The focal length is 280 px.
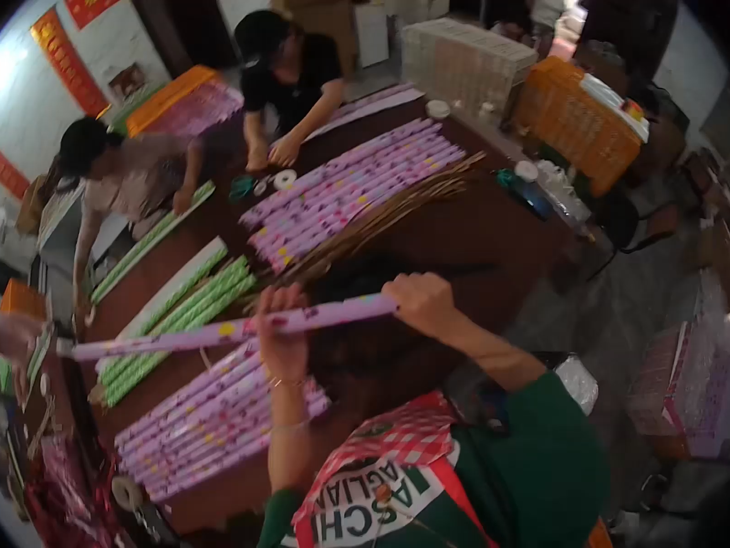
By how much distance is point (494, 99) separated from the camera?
1.074 meters

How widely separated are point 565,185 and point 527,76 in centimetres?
62.6

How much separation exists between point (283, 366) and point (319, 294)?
0.332 meters

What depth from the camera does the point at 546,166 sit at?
882mm

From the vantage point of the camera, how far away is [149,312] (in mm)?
677

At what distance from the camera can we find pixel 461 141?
0.877 meters

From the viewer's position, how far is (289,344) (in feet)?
1.204

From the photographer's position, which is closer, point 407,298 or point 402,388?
point 407,298

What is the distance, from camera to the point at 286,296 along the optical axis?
0.399 meters

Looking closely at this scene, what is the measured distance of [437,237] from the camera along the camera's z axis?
73.9 centimetres

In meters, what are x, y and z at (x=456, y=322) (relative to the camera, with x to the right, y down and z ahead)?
(0.133, 0.070, 0.389)

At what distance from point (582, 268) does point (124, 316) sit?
7.290 feet

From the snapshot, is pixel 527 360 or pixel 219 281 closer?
pixel 527 360

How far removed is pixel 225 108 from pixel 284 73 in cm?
65.1

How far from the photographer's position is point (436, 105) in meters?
0.926

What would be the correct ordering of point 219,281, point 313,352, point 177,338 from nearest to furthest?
point 177,338 → point 313,352 → point 219,281

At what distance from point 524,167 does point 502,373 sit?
77.2 cm

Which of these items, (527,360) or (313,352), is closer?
(527,360)

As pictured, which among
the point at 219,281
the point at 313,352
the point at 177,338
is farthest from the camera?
the point at 219,281

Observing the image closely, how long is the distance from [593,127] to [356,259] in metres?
1.347

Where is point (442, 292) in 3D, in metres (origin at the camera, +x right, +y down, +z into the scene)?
(0.107, 0.025, 0.376)

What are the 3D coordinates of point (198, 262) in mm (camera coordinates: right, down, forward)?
(-492, -36, 726)

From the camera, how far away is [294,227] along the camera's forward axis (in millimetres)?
748
